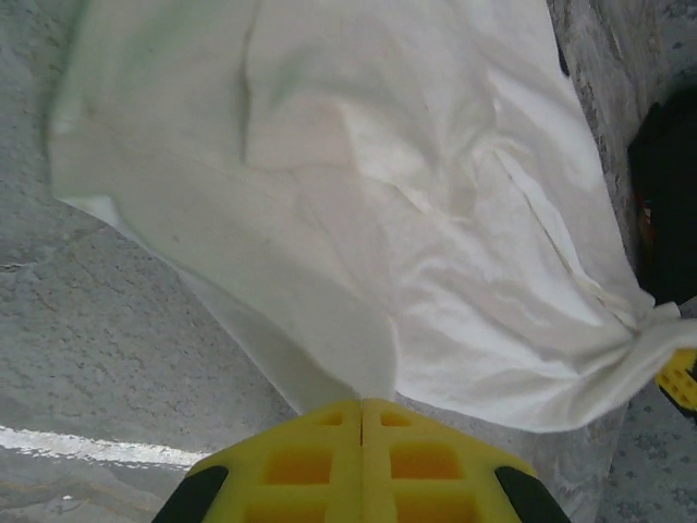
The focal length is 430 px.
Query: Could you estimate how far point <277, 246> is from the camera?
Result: about 21.3 centimetres
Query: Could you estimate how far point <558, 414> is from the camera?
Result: about 44.7 centimetres
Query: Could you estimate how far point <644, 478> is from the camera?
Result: about 70.3 centimetres
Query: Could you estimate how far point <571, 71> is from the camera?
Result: about 40.5 centimetres
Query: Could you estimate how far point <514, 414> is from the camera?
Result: about 40.2 centimetres
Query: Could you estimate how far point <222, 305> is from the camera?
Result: about 19.8 centimetres
